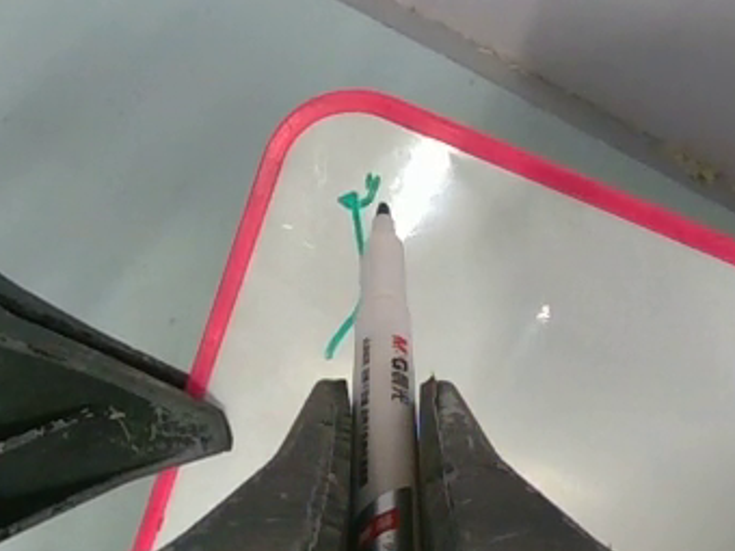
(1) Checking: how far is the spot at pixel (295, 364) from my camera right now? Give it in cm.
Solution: 25.3 centimeters.
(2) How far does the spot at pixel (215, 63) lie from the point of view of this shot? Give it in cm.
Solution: 53.9 centimeters.
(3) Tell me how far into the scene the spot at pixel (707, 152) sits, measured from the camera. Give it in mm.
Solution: 540 millimeters.
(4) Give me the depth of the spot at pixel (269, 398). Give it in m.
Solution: 0.257 meters.
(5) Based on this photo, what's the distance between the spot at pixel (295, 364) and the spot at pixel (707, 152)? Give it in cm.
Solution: 37.4 centimeters.
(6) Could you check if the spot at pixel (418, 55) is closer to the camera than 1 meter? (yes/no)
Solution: Yes.
